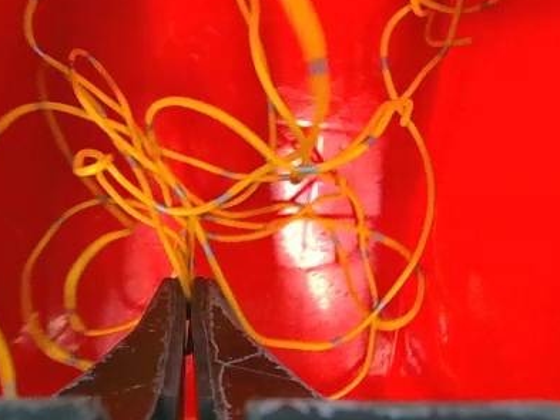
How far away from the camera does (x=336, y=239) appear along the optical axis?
160 mm

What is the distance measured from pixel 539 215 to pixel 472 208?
0.071 feet

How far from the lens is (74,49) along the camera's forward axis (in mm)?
134

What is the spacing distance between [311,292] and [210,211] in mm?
34

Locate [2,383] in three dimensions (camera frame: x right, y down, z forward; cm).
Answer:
(-5.6, 3.5, 11.7)

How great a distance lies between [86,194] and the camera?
0.148 meters

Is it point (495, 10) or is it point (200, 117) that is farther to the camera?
point (200, 117)

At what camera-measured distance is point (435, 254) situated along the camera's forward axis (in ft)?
0.485

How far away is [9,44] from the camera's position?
0.108 metres

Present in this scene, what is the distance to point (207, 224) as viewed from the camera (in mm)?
155

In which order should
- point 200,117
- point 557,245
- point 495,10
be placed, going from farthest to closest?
point 200,117 → point 495,10 → point 557,245

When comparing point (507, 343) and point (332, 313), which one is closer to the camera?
point (507, 343)

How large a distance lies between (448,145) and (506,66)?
24mm

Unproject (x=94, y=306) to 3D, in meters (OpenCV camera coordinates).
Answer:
(-0.048, 0.025, 0.155)

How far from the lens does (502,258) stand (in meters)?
0.122

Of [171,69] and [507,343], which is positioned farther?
[171,69]

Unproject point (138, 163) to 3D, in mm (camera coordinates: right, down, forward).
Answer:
(-34, -11, 147)

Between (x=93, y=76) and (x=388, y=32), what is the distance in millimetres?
70

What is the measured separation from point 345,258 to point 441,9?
63mm

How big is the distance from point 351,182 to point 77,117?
0.068 m

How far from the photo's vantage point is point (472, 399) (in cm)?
13.0

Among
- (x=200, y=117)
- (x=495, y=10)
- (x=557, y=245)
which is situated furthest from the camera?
(x=200, y=117)

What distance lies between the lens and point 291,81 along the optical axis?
0.151 metres
